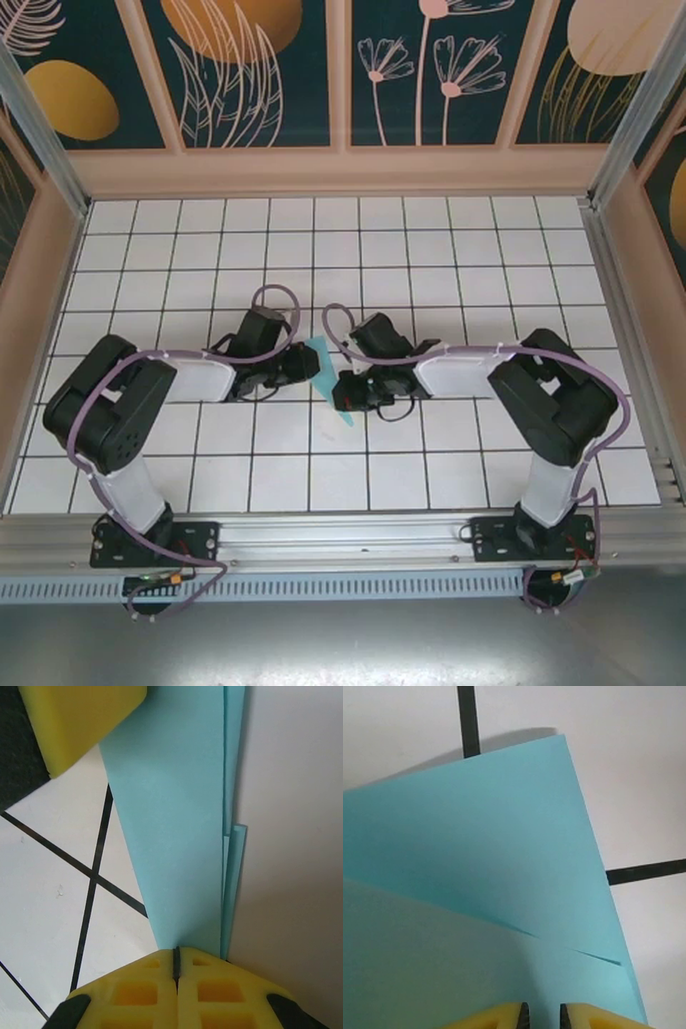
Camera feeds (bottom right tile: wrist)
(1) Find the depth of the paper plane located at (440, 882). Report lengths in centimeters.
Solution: approximately 8.8 centimeters
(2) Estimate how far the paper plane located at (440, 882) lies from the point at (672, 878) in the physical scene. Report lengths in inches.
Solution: approximately 2.8 inches
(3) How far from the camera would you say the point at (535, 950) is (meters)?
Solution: approximately 0.099 meters
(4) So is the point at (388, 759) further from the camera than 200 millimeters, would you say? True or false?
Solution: false
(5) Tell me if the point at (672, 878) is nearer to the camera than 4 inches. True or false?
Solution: false
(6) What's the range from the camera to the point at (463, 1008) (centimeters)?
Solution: approximately 9.0 centimeters
